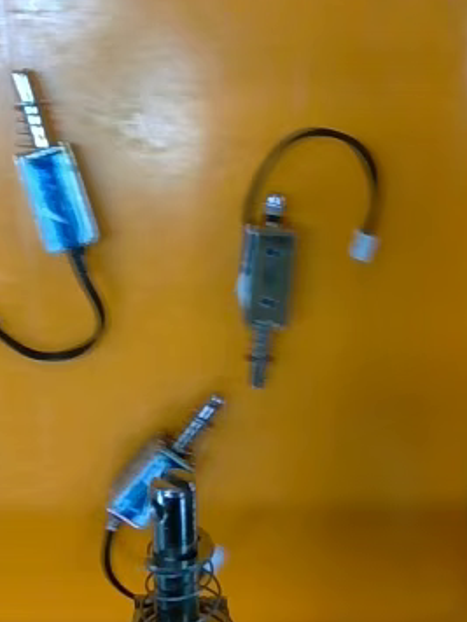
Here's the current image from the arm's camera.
Between pixel (245, 231) and pixel (123, 539), the object deeper in the scene is pixel (123, 539).
Looking through the camera, pixel (105, 324) is about 8.7 inches away.
The scene depth at pixel (250, 392) is 9.1 inches.
Pixel (242, 367) lies at a distance from pixel (250, 392) of about 0.4 inches.
Pixel (387, 234) is at a depth of 8.6 inches.
Along the camera's viewing axis, pixel (46, 528) is 9.5 inches out.
The Euclidean distance from pixel (105, 324) to pixel (123, 539) measures 3.2 inches.
The camera is separated from pixel (242, 367) by 9.0 inches.
